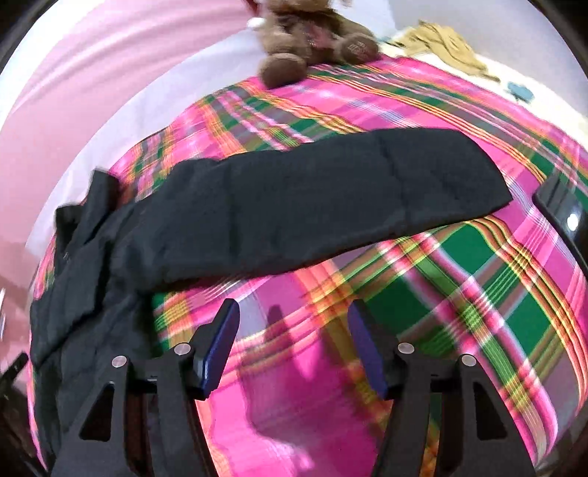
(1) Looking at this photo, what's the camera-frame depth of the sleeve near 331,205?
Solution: 17.4 cm.
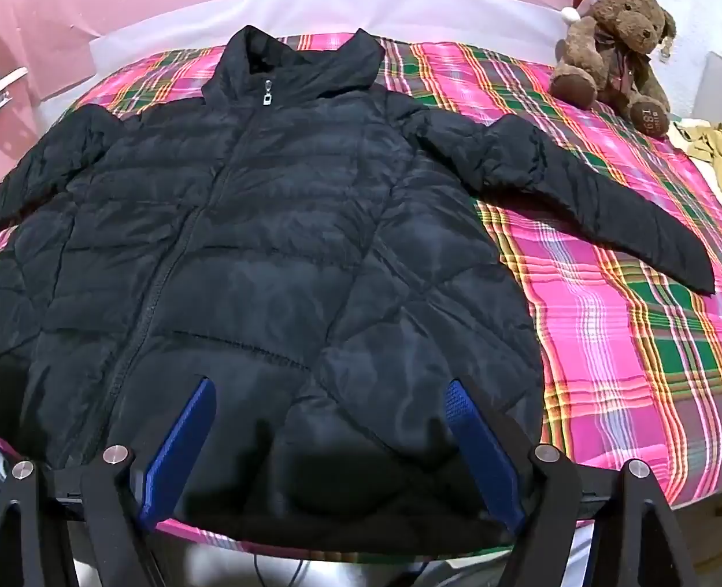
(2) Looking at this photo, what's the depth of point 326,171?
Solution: 32.1 cm.
